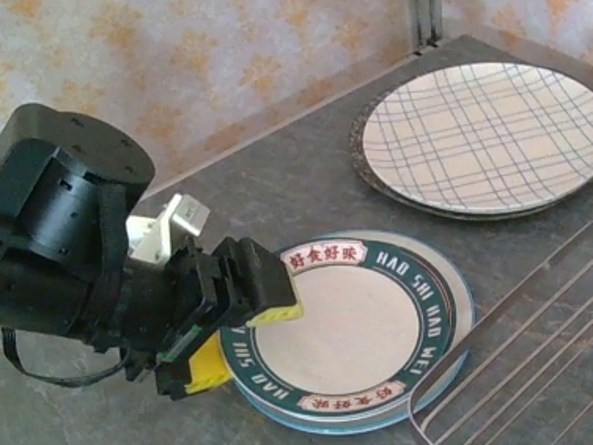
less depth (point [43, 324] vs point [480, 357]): point [43, 324]
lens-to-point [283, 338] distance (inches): 19.6
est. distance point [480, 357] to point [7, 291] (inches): 13.0
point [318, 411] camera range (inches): 17.2
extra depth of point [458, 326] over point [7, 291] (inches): 5.5
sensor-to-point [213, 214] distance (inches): 26.4
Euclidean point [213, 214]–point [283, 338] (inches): 8.5
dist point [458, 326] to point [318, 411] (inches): 5.0
